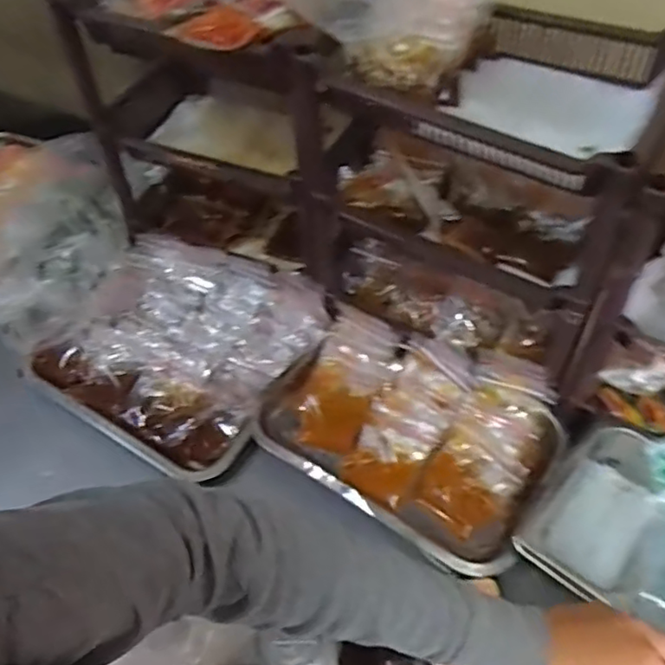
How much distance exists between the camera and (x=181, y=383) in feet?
2.27

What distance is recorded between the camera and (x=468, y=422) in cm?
62.6

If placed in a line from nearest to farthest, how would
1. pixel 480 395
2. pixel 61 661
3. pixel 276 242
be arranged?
1. pixel 61 661
2. pixel 480 395
3. pixel 276 242

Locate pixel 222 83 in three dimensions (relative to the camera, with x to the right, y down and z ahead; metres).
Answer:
(-0.131, -0.298, 0.746)

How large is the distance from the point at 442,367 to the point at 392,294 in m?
0.13

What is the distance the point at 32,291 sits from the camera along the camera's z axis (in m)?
0.67

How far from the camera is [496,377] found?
63.8 cm

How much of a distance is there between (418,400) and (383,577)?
28.6cm

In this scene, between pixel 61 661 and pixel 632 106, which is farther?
pixel 632 106

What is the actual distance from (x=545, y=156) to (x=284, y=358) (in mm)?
370

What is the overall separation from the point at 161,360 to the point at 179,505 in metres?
0.34

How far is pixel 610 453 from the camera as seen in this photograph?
24.16 inches

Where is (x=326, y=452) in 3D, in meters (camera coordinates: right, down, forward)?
(-0.007, 0.127, 0.658)

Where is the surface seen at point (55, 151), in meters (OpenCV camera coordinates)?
(-0.362, -0.237, 0.814)

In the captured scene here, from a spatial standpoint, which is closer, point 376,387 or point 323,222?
point 376,387

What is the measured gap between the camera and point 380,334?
70.4 centimetres

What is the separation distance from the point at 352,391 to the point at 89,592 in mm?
405

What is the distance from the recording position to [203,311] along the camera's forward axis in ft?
2.44

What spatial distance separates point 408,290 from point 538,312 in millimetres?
150

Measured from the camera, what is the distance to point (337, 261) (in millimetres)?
753

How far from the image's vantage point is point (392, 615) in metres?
0.39

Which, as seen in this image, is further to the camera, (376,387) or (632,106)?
(376,387)

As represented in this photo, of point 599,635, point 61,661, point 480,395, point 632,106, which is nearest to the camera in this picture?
point 61,661
